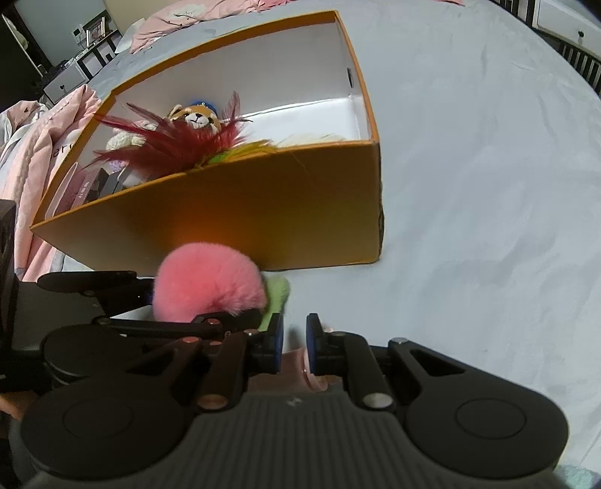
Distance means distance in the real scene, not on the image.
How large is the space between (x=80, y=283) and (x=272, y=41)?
0.282 meters

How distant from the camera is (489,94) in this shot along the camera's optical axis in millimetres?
272

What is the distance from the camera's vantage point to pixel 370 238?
173 millimetres

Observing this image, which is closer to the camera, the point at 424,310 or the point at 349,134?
the point at 424,310

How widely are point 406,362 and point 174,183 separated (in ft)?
0.421

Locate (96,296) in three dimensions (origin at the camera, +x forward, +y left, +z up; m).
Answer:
(0.150, 0.130, -0.028)

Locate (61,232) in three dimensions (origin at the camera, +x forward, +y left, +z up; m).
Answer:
(0.176, 0.196, 0.019)

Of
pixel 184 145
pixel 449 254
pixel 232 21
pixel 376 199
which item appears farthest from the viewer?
pixel 232 21

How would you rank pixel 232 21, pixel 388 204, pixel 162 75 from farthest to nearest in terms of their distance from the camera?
1. pixel 232 21
2. pixel 162 75
3. pixel 388 204

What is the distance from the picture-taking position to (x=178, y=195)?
140 mm

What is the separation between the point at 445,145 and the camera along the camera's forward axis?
24.4cm

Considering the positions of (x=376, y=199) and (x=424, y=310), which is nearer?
(x=376, y=199)

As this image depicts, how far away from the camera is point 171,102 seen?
0.298 m

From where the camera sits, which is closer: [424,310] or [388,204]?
[424,310]

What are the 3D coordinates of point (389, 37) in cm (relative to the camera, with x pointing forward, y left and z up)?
(39.0, -17.6, 40.6)

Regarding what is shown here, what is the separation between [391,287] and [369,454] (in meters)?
0.167

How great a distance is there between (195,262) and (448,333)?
17.6 cm

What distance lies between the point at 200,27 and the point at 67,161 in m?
0.850

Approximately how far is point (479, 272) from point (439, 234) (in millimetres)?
45

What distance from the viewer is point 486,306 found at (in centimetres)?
17.1

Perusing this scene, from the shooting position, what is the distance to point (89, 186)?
20.7cm

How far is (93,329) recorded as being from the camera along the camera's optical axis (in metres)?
0.110

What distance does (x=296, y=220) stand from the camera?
0.159m
